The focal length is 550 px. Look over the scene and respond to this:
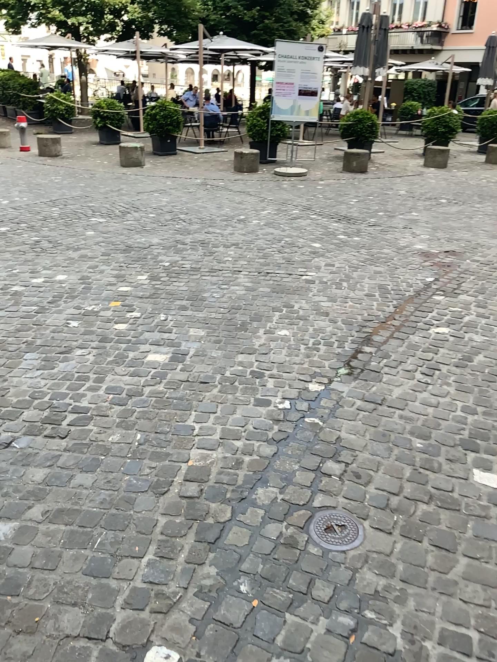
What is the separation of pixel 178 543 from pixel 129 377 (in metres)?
1.31

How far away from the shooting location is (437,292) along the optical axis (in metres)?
4.48

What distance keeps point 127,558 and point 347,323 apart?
246 cm

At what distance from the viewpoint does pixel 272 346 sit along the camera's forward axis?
11.5 feet

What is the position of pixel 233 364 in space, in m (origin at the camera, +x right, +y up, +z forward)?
(-0.09, -0.24, 3.27)

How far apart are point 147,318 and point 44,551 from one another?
219cm

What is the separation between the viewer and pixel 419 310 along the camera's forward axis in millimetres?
4152

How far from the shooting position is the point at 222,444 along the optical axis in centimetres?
252

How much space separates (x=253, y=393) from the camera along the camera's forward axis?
296 cm

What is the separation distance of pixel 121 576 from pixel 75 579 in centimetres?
15

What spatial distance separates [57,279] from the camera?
468 centimetres

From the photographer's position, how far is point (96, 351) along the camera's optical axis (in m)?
3.40

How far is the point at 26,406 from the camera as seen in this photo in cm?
281

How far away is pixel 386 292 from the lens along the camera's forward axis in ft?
14.7

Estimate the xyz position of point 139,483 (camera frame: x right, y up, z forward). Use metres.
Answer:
(-0.44, -0.65, 2.24)

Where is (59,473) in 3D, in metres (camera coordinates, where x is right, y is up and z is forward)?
(-0.78, -0.62, 2.29)

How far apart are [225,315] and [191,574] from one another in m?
2.35
